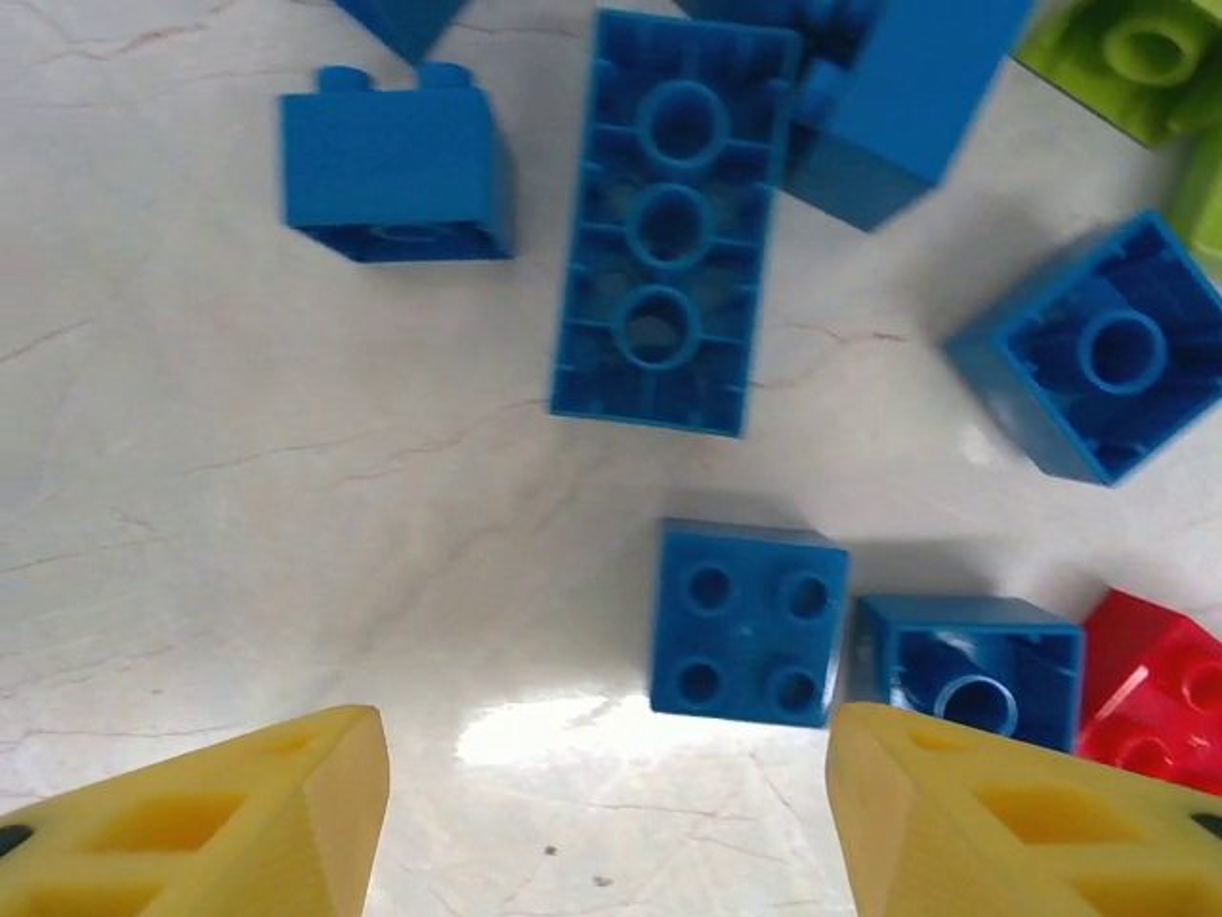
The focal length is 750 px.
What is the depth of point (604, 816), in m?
0.149
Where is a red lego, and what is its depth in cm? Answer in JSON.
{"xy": [1152, 698], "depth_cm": 12.6}
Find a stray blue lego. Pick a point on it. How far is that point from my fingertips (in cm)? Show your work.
Where the fingertips would meet: pixel (606, 744), depth ≈ 9.3 cm
Stray blue lego: pixel (684, 106), depth ≈ 11.9 cm
Forward = object depth - fingertip depth = 11.9 - 9.3 = 2.6 cm
Right of the fingertips ≈ 1.3 cm
Down from the fingertips ≈ -9.2 cm
Total distance = √(forward² + right² + down²) = √(2.6² + 1.3² + (-9.2)²) = 9.6 cm
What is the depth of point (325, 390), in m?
0.144
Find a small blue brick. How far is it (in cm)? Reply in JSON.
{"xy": [990, 663], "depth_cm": 13.5}
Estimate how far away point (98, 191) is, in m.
0.142
